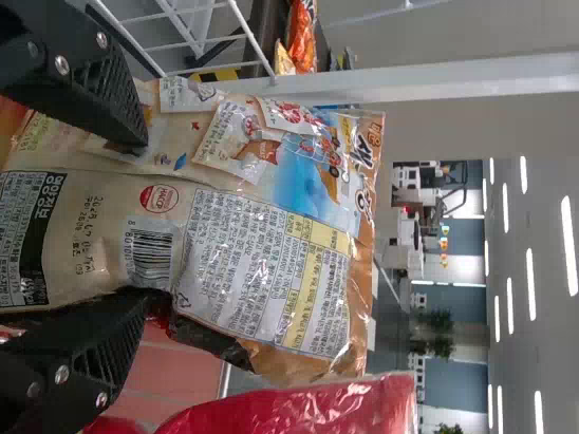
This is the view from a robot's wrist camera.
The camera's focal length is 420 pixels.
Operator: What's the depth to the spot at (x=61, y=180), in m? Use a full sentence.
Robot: The distance between the lens and the spot at (x=61, y=180) is 0.159 m.
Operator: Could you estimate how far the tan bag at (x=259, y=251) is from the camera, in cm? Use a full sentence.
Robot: The distance from the camera to the tan bag at (x=259, y=251) is 15.4 cm.
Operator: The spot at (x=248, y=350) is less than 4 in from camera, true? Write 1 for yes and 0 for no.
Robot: 0
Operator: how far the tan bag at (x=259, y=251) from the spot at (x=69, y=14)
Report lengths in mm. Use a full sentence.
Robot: The distance from the tan bag at (x=259, y=251) to the spot at (x=69, y=14) is 94 mm.
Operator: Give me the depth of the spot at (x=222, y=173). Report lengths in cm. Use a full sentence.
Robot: The spot at (x=222, y=173) has a depth from the camera of 15.8 cm.
